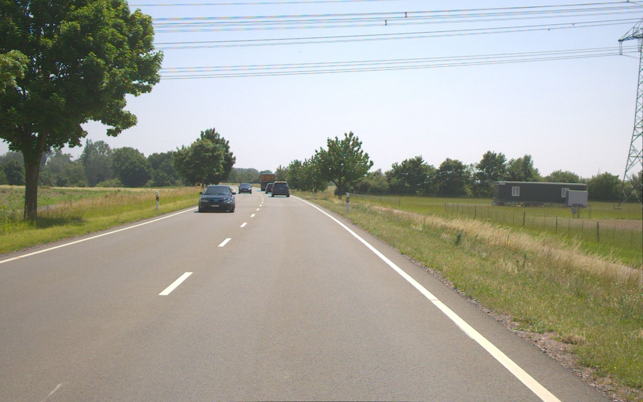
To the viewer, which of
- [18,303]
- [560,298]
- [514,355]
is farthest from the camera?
[560,298]

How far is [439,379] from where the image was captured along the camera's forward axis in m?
8.92

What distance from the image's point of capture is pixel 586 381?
897 centimetres

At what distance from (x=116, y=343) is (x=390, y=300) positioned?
16.2 ft

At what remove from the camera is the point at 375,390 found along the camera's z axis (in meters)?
8.37

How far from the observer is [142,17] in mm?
40020

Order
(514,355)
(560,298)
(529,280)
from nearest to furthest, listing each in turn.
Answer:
1. (514,355)
2. (560,298)
3. (529,280)

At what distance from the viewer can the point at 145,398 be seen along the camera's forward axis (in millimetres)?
8089

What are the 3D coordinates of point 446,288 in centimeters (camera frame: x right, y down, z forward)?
(185, 132, 1666)

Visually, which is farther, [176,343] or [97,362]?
[176,343]

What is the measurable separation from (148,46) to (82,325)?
29.3 m

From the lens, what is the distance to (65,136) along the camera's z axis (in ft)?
131

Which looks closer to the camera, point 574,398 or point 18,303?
point 574,398

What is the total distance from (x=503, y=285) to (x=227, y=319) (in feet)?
19.4

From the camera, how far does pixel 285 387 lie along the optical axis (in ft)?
28.3

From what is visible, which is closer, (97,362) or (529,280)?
(97,362)

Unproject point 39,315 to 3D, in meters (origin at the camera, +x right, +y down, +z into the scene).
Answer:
(-3.10, 1.30, 12.69)

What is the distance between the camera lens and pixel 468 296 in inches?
604

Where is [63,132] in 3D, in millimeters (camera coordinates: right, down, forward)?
(-8898, -2210, 39850)

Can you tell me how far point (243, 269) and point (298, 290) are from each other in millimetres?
3667

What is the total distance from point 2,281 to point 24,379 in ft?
27.7

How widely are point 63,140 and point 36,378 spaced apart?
32345mm

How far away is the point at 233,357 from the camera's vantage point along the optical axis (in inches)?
391
